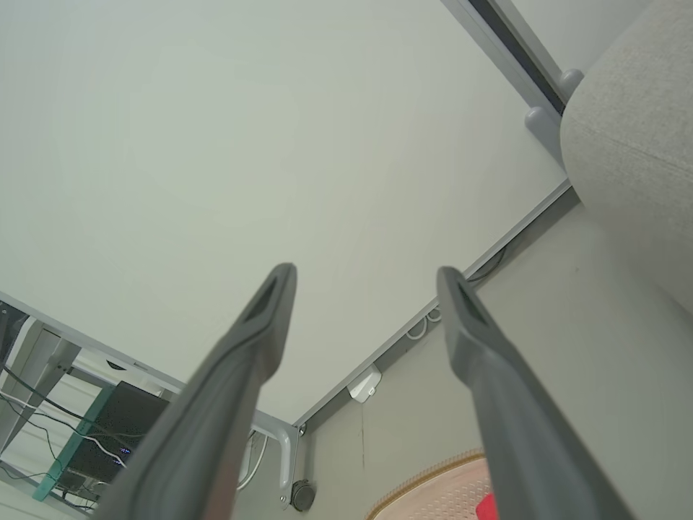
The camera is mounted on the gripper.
how far away is the surface at (215, 437) from the camera in this shot
(in inches)
=> 2.5
Range to the surface at (157, 217)? (in inches)
=> 26.6
What depth would a depth sensor at the camera report for the surface at (109, 446)? (in inches)
=> 49.9
